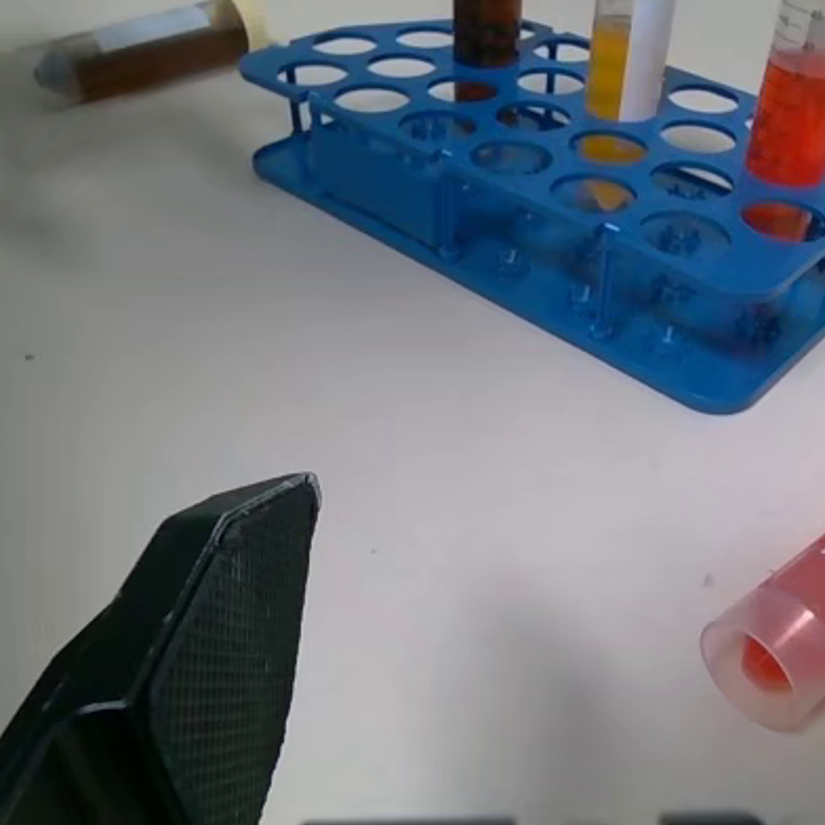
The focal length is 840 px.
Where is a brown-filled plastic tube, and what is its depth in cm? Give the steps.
Pixel: (142, 47)
Edges: (38, 82), (258, 21)
Size in pixels = sqrt((258 - 38)^2 + (82 - 21)^2) = 228 px
Real size ≈ 10.7 cm
Distance from the camera = focal length * real size / size in pixels = 840 * 10.7 / 228 = 39.4 cm
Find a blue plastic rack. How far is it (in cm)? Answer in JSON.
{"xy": [573, 203], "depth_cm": 26.6}
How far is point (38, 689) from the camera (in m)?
0.06
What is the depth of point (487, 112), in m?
0.30
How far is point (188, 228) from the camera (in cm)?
31.5
